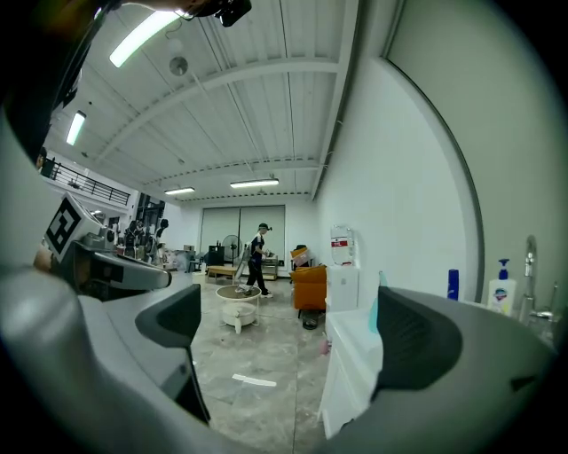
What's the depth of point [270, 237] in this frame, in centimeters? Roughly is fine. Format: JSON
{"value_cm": 442}

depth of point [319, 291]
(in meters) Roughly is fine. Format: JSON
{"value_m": 1.67}

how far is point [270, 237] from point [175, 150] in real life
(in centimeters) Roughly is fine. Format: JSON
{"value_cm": 351}

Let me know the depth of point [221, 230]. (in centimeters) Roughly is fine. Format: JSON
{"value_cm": 449}

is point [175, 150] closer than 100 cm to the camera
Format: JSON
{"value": false}

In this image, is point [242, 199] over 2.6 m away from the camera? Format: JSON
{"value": true}

